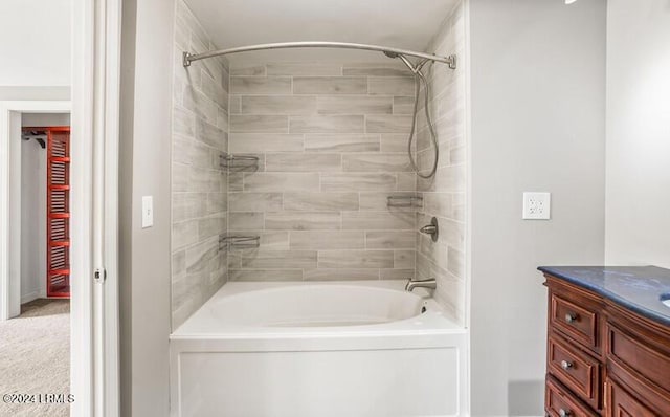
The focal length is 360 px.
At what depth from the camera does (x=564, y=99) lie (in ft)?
5.84

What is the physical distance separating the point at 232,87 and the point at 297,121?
0.56 m

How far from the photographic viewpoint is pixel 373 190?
9.02ft

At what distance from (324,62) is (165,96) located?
1.39 m

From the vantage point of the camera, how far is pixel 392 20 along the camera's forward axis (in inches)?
83.4

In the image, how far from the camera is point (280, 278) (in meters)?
2.77

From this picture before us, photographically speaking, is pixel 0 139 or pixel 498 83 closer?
pixel 0 139

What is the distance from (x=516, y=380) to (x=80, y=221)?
79.8 inches

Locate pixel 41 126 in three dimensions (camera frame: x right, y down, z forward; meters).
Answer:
(-1.31, -0.37, 1.58)

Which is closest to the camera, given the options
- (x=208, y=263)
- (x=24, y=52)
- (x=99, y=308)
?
(x=99, y=308)

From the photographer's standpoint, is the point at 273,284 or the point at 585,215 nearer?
the point at 585,215

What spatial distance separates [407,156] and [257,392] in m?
1.91

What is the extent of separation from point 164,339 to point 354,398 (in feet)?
3.09

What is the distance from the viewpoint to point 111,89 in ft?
4.24

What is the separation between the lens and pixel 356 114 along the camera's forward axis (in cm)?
272

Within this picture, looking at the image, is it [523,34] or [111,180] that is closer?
[111,180]

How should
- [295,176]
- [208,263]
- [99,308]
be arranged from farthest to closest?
1. [295,176]
2. [208,263]
3. [99,308]

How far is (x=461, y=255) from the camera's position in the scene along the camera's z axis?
72.8 inches

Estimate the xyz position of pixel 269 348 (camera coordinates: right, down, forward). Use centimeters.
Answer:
(-32, 68, 172)

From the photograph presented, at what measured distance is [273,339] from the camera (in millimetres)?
1722

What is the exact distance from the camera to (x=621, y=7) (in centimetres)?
171

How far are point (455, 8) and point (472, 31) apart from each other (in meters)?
0.27

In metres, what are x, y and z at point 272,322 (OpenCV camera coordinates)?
(-0.44, 0.81, 2.53)
